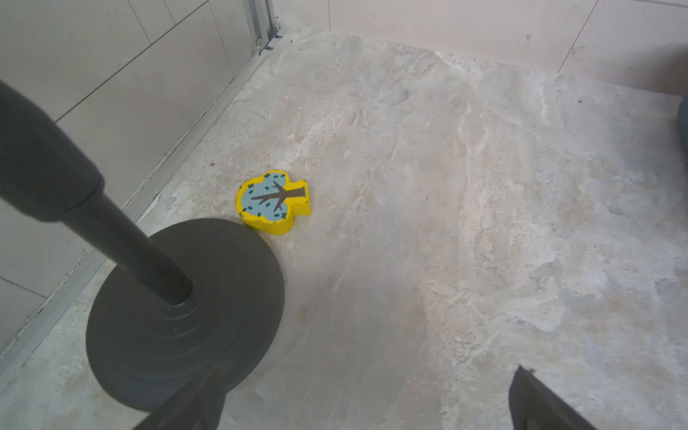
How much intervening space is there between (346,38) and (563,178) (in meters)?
0.293

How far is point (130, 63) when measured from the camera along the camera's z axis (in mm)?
272

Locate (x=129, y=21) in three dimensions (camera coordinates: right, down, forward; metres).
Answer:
(-0.179, -0.153, 0.263)

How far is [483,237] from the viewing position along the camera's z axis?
0.218 m

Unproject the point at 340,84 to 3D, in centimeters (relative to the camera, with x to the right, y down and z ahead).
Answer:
(-0.2, -13.5, 32.5)

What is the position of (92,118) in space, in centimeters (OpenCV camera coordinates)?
(-20.2, -7.4, 25.9)

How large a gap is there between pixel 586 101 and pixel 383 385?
33.9cm

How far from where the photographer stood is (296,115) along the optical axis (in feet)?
0.986

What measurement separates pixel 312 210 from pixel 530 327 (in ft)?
0.557

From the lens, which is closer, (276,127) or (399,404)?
(399,404)

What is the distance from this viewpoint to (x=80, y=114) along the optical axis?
0.821 feet

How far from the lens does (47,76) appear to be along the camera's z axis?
0.740 ft

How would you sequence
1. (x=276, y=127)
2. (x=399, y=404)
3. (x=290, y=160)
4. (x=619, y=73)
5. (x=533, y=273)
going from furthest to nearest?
1. (x=619, y=73)
2. (x=276, y=127)
3. (x=290, y=160)
4. (x=533, y=273)
5. (x=399, y=404)

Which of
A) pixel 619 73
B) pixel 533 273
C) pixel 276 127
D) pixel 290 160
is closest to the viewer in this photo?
pixel 533 273

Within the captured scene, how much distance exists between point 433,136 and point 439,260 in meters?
0.118

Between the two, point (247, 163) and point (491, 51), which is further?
point (491, 51)

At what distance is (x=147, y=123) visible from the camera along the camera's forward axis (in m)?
0.300

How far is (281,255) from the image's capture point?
222 mm

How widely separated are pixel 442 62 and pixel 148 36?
29.8 cm

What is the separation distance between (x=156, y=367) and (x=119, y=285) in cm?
6.1

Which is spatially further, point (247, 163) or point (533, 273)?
point (247, 163)

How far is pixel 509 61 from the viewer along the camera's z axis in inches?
14.29

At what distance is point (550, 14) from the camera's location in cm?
32.1
